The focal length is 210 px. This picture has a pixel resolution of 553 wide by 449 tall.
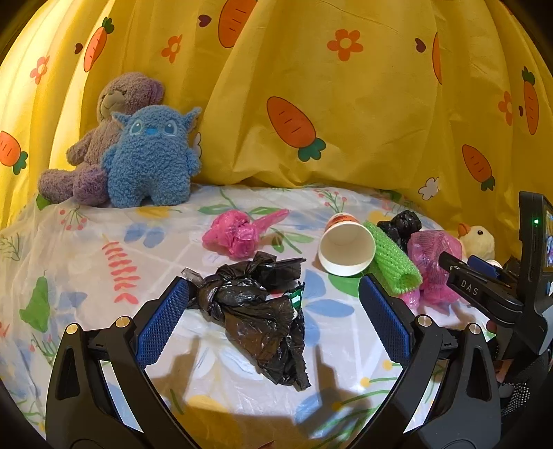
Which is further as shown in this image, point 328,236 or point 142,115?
point 142,115

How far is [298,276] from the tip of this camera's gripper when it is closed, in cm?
10.0

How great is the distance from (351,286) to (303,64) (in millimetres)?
428

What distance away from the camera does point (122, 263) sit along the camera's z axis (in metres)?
0.21

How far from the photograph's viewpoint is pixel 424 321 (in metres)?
0.06

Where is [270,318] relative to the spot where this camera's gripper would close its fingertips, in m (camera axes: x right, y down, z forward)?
(-0.002, 0.037, 0.010)

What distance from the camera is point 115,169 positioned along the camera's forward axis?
0.946 feet

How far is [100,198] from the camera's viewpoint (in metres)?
0.29

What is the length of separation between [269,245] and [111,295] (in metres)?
0.22

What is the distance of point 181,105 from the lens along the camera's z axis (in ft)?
1.22

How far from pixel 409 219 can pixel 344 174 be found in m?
0.18

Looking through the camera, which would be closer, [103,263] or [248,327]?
[248,327]

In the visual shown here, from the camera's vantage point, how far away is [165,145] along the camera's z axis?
31.8cm

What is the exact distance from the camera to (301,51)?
33.8 cm

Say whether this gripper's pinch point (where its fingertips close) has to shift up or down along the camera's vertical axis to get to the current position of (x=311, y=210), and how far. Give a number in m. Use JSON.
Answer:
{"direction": "up", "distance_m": 0.054}

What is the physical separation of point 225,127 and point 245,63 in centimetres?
12.4

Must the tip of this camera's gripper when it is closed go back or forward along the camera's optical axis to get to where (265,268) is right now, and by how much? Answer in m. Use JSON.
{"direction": "forward", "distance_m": 0.070}

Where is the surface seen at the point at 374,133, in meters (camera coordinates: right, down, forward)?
(0.198, -0.172, 0.358)

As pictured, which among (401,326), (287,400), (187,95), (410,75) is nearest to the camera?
(401,326)

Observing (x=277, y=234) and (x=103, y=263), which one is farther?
(x=277, y=234)

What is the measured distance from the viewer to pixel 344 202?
0.42 m

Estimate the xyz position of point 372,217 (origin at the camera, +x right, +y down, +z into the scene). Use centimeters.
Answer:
(20.4, -0.6, 40.5)

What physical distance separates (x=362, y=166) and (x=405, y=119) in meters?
0.14

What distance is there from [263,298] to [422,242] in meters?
0.20

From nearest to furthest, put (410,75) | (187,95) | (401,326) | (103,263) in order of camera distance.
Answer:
1. (401,326)
2. (103,263)
3. (410,75)
4. (187,95)

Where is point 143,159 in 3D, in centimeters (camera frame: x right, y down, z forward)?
(-22.3, -10.3, 30.0)

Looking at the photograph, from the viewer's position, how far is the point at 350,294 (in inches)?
8.87
